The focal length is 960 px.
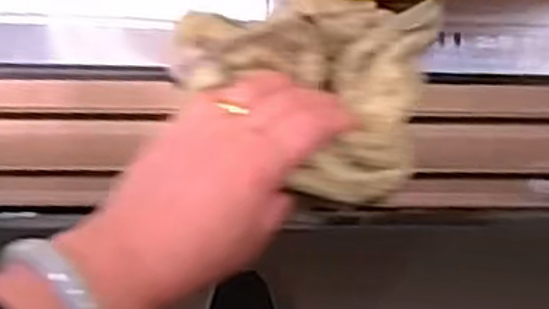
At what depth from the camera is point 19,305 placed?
15.19 inches

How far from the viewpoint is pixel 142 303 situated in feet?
1.35

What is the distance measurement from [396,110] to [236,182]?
0.10 m

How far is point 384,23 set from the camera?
19.75 inches

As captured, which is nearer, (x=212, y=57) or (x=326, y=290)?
(x=212, y=57)

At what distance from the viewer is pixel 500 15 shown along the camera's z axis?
542 millimetres

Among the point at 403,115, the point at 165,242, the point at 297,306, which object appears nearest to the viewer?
the point at 165,242

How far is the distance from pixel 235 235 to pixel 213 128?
0.06 meters

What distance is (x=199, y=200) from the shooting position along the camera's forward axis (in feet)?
1.42

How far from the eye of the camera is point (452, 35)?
0.54 m

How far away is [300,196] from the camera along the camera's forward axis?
0.48 metres

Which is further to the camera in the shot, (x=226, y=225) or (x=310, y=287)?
(x=310, y=287)

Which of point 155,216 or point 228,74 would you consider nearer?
point 155,216

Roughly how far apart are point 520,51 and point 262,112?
167mm

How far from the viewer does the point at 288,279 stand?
1.26m

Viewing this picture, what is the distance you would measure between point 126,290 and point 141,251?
0.058 ft

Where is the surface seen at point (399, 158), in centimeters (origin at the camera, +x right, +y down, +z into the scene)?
(6.3, 0.2, 48.4)

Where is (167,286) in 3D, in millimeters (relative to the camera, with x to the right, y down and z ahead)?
(-46, 57, 418)

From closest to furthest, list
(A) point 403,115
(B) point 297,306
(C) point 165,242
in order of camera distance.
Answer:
(C) point 165,242 → (A) point 403,115 → (B) point 297,306

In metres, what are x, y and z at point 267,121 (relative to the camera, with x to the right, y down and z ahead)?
(-0.003, -0.016, 0.457)

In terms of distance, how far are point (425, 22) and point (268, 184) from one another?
5.35 inches

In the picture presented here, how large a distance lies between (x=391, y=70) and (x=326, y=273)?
79.3 cm

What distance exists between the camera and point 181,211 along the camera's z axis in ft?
1.41
